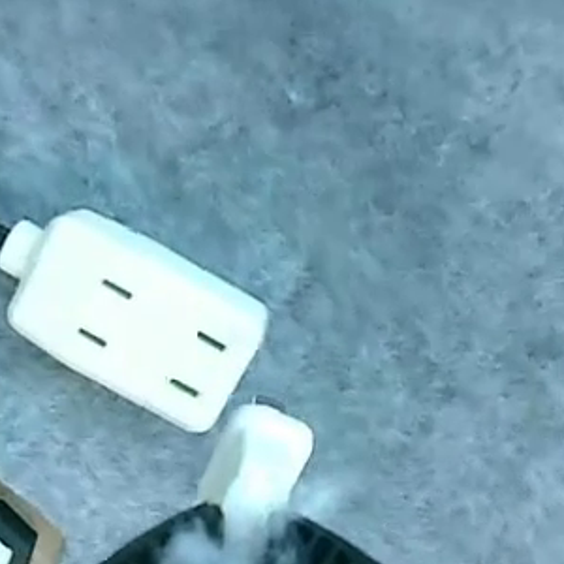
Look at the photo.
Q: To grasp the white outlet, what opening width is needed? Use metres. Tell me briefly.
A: Measured across, the white outlet comes to 0.03 meters.
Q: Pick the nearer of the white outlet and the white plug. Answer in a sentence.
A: Measured from the camera, the closer of the white outlet and the white plug is the white plug.
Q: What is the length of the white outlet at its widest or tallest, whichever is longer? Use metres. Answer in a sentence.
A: The longest measurement of the white outlet is around 0.06 meters.
